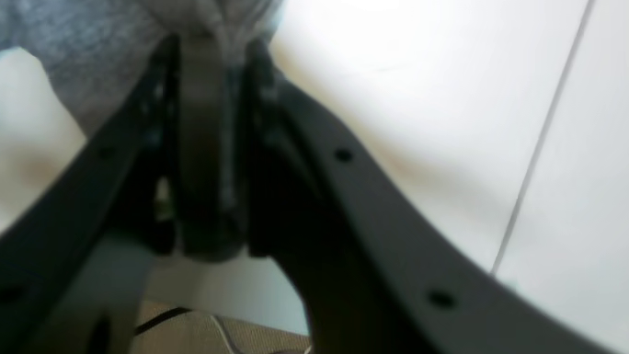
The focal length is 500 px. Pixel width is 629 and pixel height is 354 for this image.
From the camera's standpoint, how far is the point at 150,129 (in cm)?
8.7

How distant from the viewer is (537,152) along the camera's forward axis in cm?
16.0

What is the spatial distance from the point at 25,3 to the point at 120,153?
0.065 meters

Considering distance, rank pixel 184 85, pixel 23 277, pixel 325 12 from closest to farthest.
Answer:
pixel 23 277 < pixel 184 85 < pixel 325 12

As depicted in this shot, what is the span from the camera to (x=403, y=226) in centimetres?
7.2

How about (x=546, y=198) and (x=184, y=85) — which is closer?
(x=184, y=85)

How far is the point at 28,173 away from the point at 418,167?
0.404 feet

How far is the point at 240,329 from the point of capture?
108.7 centimetres

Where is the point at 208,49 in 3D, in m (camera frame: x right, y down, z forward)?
(-0.022, -0.026, 0.100)

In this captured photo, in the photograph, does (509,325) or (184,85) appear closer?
(509,325)

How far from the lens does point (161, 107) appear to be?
0.091m

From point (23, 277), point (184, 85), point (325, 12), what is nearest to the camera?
point (23, 277)

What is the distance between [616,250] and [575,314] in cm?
2.6

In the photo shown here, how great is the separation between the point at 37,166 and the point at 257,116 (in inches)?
3.81

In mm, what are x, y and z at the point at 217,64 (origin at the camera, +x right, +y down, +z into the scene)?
(-19, -22, 97)

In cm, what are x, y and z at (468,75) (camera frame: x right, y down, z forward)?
(4.2, -2.9, 15.0)

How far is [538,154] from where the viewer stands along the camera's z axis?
16.0cm

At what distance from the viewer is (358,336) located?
72mm

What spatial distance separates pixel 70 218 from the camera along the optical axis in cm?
6.6

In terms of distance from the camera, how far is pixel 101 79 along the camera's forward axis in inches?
4.78

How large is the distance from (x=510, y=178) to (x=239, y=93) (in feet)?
0.320
